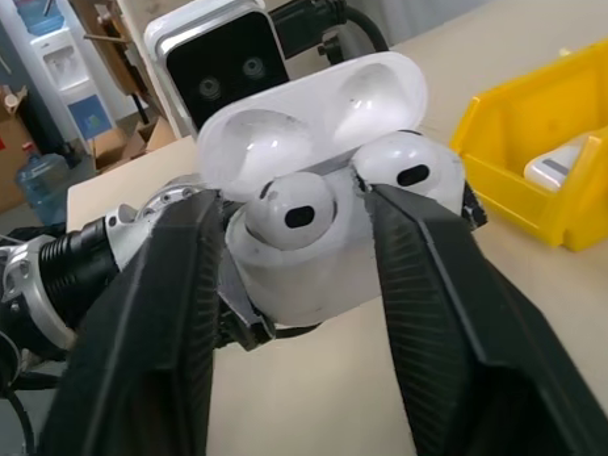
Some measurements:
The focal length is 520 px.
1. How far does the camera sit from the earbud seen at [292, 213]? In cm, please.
11.3cm
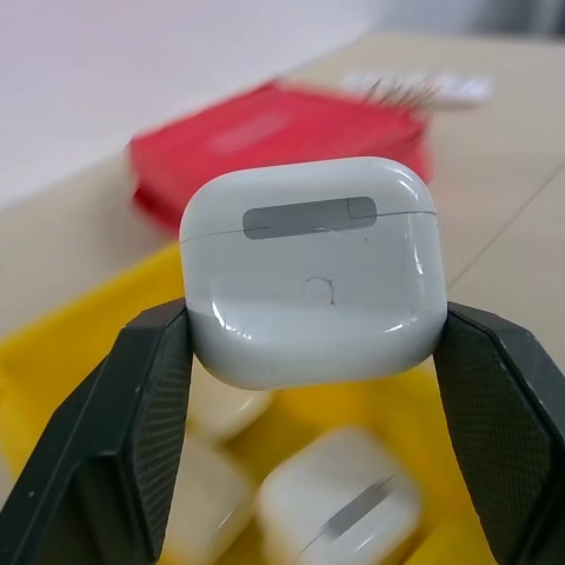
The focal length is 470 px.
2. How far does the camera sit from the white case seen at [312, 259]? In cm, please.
9.1cm
